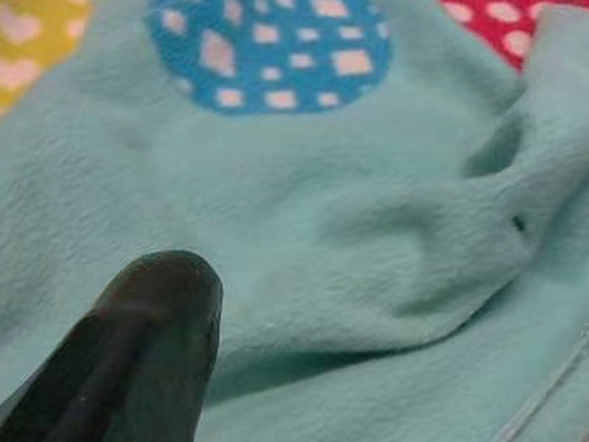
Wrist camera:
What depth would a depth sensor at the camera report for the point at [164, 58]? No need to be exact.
about 28 centimeters
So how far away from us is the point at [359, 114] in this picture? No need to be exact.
about 28 centimeters
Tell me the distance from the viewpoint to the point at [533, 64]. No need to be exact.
about 25 centimeters
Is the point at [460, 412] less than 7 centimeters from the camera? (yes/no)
no
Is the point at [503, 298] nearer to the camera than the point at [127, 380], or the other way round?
the point at [127, 380]
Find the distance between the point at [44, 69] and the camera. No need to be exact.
about 28 centimeters
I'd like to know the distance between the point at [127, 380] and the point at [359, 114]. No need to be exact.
about 23 centimeters
